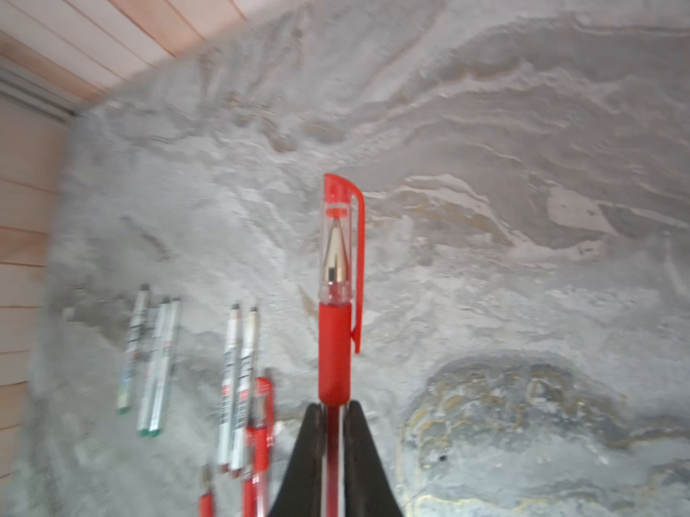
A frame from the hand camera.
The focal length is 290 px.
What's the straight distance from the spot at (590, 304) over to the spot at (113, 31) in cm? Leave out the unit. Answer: 60.1
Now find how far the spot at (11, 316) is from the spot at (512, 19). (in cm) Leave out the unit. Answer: 75.2
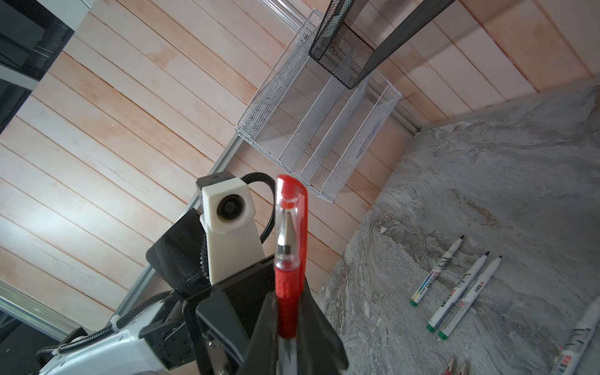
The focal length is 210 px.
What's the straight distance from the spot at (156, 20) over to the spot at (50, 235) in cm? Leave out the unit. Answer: 62.8
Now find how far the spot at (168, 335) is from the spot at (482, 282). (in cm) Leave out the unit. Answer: 39.9
